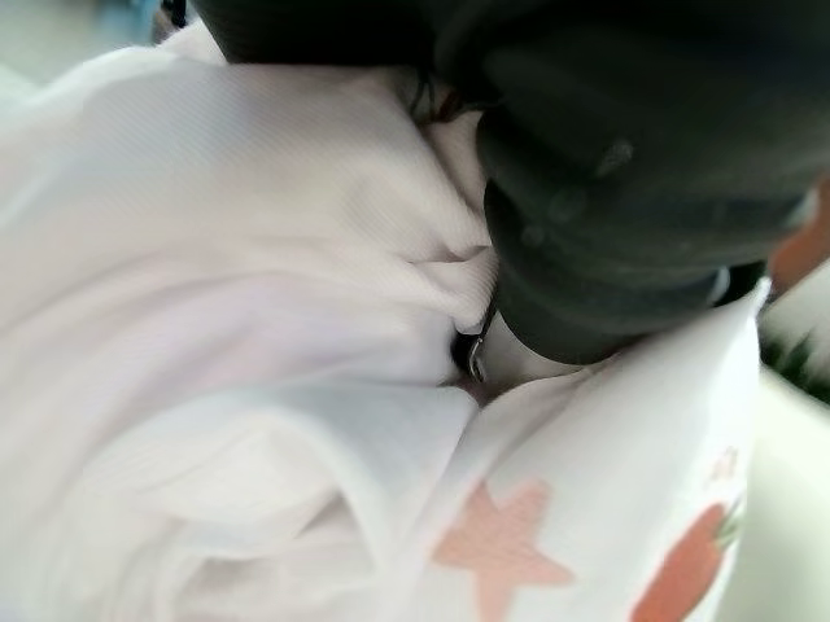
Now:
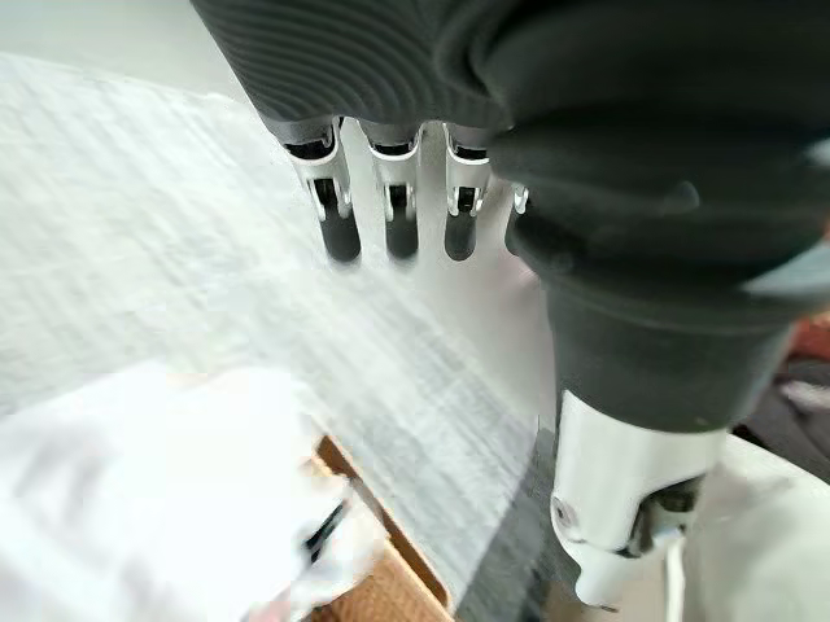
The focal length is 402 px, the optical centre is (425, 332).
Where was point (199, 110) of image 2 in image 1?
out of view
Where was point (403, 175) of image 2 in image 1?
moved
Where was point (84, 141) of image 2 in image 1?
out of view
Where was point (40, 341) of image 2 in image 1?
out of view
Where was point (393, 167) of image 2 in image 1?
moved
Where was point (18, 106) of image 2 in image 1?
out of view
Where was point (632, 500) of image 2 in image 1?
moved
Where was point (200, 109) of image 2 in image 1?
out of view
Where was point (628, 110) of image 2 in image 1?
on the gripper
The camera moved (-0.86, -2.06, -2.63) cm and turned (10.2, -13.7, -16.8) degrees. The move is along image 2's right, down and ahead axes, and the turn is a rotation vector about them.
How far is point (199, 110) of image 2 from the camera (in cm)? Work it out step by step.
In image 1: out of view, so can't triangulate
Depth by eye ≈ 102.9 cm
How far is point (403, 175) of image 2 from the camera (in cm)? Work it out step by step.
In image 1: it moved, so can't triangulate
Depth by eye ≈ 15.0 cm
